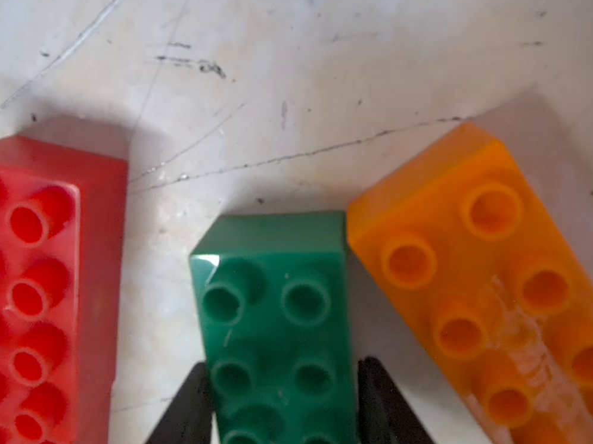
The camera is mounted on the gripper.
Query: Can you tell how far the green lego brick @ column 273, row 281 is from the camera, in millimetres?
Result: about 86 millimetres
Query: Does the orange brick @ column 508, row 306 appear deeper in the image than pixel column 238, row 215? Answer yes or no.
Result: no
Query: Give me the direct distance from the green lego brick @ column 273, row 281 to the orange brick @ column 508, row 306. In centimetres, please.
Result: about 4.6 centimetres
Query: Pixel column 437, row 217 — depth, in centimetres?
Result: about 7.7 centimetres
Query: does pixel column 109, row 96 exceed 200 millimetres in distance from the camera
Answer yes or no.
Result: no
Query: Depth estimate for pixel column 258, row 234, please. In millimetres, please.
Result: about 91 millimetres
